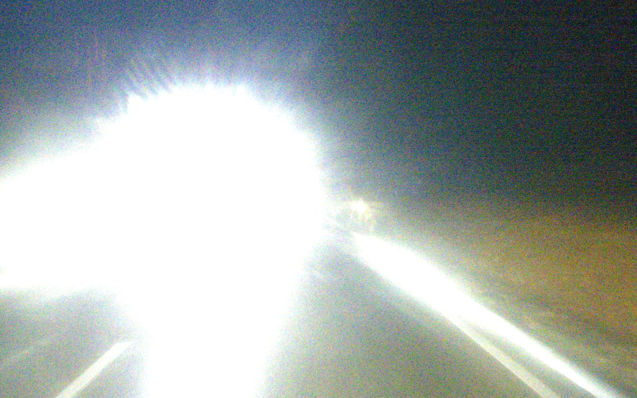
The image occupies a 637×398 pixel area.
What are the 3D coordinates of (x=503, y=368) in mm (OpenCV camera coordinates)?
(1547, 1409, 11258)

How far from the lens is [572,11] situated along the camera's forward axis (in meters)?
36.4

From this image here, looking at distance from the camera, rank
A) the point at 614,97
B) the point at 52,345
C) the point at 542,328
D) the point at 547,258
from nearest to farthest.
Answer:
the point at 52,345
the point at 542,328
the point at 547,258
the point at 614,97

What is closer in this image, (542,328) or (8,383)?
(8,383)

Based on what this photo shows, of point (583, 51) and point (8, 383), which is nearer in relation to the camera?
point (8, 383)

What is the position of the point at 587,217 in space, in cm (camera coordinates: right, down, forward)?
(432, 29, 2155)

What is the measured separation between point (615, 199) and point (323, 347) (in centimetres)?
1080

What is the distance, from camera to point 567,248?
1985cm

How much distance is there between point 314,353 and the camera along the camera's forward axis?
40.3ft

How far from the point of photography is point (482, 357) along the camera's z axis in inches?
463

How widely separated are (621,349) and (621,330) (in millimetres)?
2036

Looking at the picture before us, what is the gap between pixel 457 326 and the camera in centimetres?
1462

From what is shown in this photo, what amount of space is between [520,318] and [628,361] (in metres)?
3.52

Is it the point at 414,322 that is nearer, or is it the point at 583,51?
the point at 414,322

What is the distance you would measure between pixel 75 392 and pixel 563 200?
18043 mm

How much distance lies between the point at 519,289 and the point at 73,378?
9.80 m

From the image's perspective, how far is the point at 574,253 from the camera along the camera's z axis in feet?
63.7

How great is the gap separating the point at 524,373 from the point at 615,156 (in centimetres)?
1996

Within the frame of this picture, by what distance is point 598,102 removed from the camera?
30.4 meters

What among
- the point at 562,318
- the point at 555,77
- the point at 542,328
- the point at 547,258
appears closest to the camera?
the point at 542,328

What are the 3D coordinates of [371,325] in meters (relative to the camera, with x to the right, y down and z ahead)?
(0.58, 1.37, 14.65)

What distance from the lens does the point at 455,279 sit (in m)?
20.8

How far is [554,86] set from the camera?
34624mm
